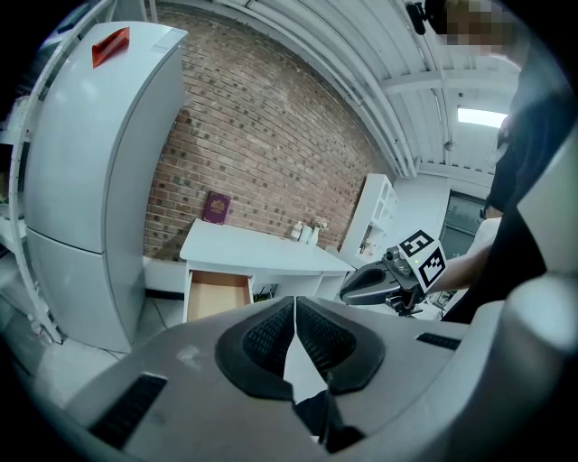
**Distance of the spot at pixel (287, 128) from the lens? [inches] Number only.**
40.6

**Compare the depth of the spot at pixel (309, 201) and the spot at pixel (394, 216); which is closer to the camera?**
spot at pixel (309, 201)

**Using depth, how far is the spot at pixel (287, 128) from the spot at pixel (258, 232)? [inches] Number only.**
37.7

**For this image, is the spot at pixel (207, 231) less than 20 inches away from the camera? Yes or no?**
no

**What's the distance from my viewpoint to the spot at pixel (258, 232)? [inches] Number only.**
46.6

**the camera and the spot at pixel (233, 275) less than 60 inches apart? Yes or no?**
yes

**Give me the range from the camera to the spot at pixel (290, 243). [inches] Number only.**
48.5

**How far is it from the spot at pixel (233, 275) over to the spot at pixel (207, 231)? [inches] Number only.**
12.2

